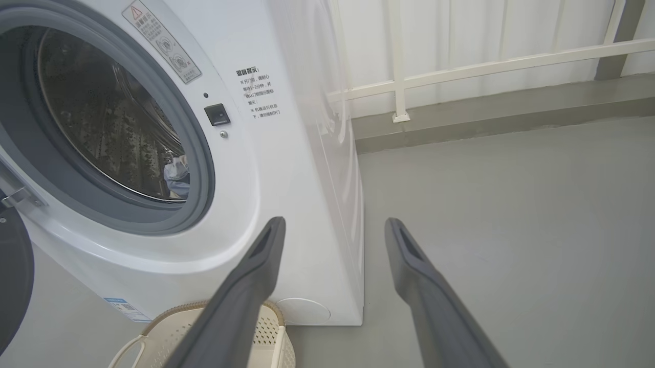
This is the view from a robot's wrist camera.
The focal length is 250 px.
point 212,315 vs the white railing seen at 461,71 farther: white railing seen at 461,71
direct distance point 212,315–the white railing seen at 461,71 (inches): 48.2
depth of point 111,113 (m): 0.584
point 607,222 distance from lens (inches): 21.7
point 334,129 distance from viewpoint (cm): 41.0
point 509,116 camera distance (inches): 36.6
